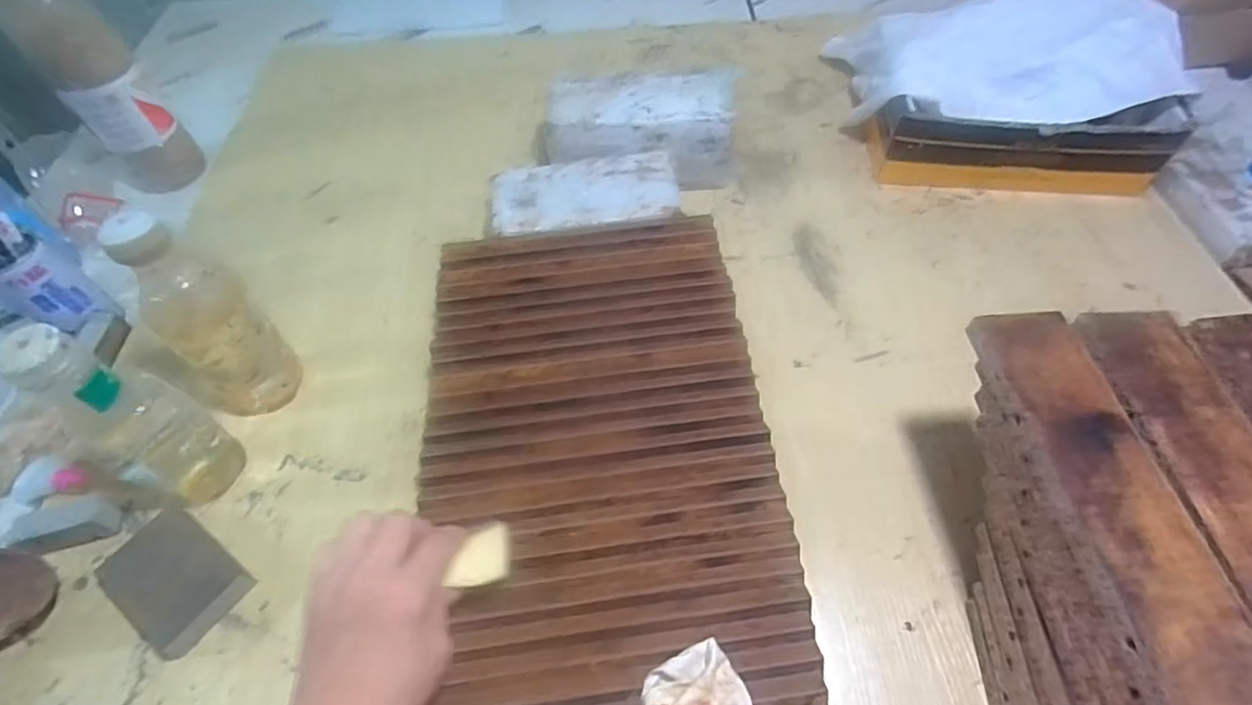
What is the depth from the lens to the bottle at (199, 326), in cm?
50.1
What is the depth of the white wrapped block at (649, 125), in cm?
70.3
